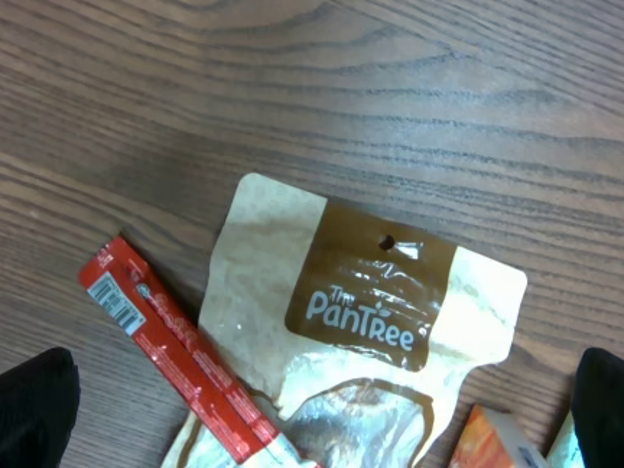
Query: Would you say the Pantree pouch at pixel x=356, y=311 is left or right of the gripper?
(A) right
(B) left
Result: (A)
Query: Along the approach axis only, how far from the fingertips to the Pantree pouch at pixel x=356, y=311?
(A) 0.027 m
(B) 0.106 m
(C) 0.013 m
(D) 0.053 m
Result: (B)
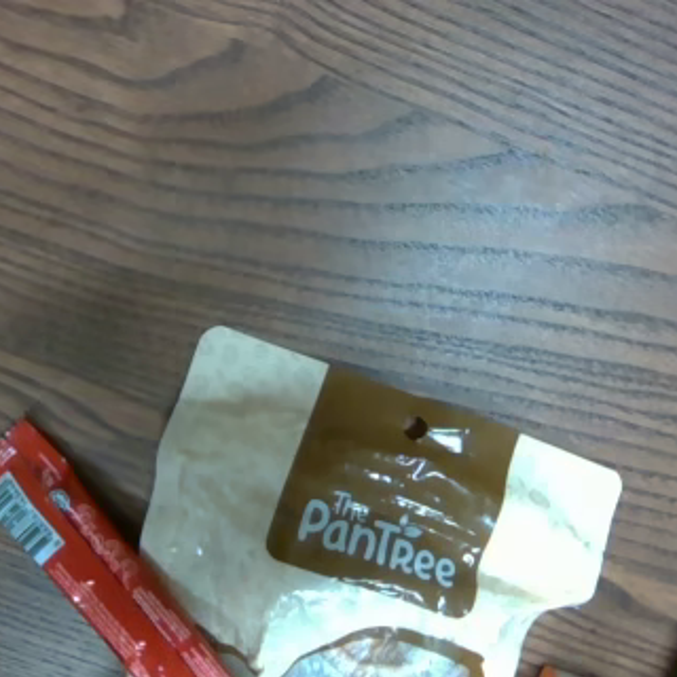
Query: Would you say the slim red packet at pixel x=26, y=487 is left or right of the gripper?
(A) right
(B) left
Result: (B)
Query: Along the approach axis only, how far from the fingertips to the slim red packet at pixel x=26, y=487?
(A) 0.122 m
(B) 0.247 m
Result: (A)
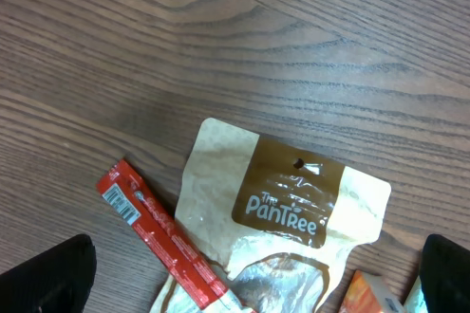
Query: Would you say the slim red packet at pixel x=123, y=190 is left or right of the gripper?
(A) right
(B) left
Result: (B)
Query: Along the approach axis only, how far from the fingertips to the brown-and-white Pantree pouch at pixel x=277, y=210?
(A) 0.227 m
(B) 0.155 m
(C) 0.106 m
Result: (C)
